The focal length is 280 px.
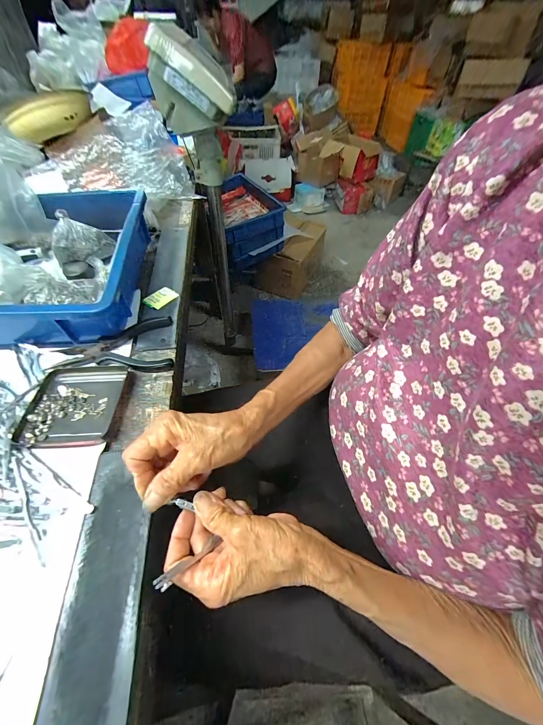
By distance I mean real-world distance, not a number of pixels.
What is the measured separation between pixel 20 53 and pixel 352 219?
2.155m

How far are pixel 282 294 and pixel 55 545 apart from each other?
1.496 m

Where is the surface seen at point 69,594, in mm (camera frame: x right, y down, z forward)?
(-150, 172, 209)

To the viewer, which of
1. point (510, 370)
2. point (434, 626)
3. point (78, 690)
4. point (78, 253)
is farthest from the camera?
point (78, 253)

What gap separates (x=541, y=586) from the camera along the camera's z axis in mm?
176

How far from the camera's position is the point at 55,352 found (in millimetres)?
368

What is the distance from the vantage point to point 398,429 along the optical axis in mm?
240

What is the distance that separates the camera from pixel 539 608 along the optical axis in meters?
0.182

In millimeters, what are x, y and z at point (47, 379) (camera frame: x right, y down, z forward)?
(-271, 21, 341)

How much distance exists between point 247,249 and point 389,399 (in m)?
1.150

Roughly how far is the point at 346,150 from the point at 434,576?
2594 millimetres

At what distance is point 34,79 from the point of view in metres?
1.434

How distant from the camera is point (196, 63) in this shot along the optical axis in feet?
1.752

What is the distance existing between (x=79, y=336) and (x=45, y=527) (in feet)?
0.733

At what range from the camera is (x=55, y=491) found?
257mm

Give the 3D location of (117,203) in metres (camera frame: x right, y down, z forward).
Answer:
(-0.280, -0.288, 0.513)

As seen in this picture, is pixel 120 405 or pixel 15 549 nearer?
pixel 15 549

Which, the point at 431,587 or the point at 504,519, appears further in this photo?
the point at 431,587

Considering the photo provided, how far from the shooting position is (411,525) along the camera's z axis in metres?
0.221

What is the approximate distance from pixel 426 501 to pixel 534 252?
17.9 cm

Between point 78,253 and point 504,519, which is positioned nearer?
point 504,519

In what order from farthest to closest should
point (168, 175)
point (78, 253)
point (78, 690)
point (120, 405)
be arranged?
point (168, 175) → point (78, 253) → point (120, 405) → point (78, 690)

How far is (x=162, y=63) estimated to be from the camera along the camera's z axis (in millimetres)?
514
